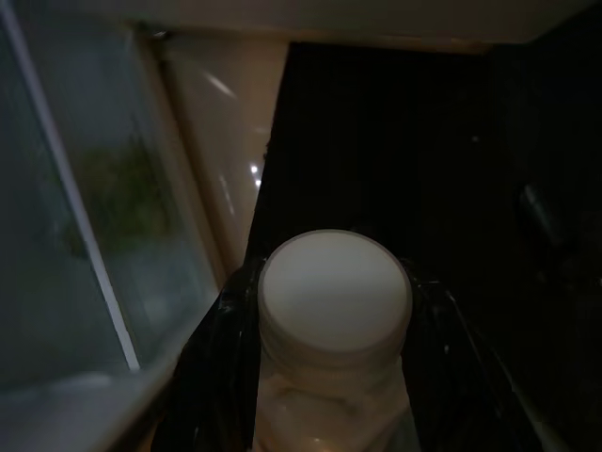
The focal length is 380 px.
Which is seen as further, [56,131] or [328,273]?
[56,131]

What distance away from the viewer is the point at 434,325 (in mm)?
74

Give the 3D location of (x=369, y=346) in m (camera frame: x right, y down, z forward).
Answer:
(0.014, 0.024, 0.075)

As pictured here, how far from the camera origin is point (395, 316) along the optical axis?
0.259ft

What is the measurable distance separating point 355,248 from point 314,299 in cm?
1.9

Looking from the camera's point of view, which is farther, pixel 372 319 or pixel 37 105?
pixel 37 105

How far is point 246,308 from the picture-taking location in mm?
78

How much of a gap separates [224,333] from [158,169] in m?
0.551

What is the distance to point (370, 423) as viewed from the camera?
0.312ft

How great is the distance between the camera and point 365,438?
0.096 m

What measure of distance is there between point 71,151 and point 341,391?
44.9cm

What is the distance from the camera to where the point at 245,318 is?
7.6 cm

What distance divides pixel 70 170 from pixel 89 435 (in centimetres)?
27.4

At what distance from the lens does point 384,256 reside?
0.091 metres

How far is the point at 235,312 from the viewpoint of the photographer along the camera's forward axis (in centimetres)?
7.7

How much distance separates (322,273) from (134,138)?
1.763 ft

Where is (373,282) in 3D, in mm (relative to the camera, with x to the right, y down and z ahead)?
(16, 12, 85)

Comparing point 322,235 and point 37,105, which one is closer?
point 322,235

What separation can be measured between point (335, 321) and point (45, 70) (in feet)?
1.565

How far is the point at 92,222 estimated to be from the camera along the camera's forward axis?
43.0 centimetres

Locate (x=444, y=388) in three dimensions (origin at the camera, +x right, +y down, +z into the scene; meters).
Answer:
(0.027, 0.030, 0.069)
